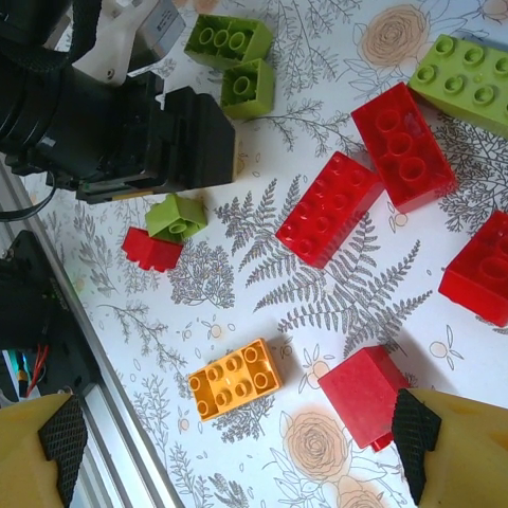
Quick check: is the orange brick at (233,379) too wide for fingers that open to 1 centimeter? Answer yes or no. Answer: yes
Someone wants to drag the orange brick at (233,379) to the red brick at (367,393). Do they drag it right or left in the picture? Answer: right
